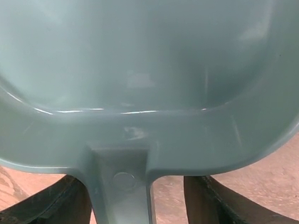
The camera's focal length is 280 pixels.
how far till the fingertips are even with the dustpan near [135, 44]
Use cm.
1.3 centimeters.
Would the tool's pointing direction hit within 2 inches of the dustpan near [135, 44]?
No.
